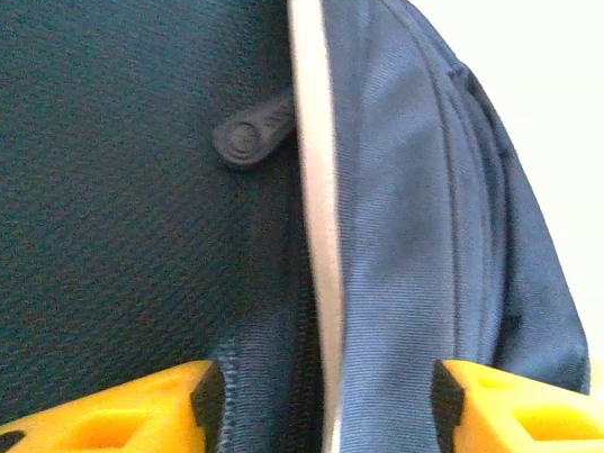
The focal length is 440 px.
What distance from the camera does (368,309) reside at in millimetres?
99

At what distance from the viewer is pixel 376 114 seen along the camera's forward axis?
10.9 cm

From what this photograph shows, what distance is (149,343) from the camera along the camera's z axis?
0.088 meters

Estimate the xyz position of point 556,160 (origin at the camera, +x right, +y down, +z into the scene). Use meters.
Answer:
(0.156, -0.041, 0.260)

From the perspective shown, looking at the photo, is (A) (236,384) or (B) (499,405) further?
(A) (236,384)

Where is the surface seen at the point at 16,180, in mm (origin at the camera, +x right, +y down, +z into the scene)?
(-52, -8, 81)

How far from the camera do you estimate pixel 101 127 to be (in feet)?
0.278

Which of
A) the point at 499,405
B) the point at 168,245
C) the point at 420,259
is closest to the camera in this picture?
the point at 499,405

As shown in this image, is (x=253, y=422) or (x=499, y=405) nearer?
(x=499, y=405)

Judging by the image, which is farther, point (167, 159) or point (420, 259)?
point (420, 259)

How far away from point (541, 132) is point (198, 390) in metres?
0.255

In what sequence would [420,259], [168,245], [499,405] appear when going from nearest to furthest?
1. [499,405]
2. [168,245]
3. [420,259]

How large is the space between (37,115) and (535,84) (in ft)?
0.862

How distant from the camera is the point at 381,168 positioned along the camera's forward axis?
10.7 cm

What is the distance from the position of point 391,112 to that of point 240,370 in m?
0.072

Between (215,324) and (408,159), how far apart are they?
0.063 meters

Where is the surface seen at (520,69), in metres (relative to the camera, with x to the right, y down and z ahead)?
(0.128, -0.092, 0.248)

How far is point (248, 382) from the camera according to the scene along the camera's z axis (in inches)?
3.60

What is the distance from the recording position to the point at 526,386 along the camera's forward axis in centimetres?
7.5

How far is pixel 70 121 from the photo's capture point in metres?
0.083

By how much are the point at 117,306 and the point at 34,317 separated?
0.55 inches

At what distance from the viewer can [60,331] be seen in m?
0.082
